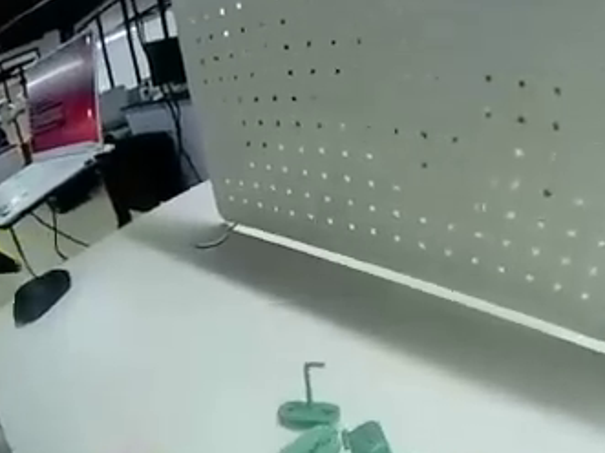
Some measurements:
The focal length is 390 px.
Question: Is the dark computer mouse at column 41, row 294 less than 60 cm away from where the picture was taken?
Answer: yes

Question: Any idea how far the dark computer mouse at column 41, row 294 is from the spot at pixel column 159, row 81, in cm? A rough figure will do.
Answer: Close to 260 cm.

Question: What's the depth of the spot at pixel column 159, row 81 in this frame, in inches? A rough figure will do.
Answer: I'd say 103 in.

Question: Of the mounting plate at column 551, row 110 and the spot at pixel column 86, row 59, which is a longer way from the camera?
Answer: Probably the spot at pixel column 86, row 59.

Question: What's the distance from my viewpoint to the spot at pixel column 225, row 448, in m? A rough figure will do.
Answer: That's 0.24 m.

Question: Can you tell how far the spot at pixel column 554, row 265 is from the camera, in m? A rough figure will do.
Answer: Depth: 0.26 m.

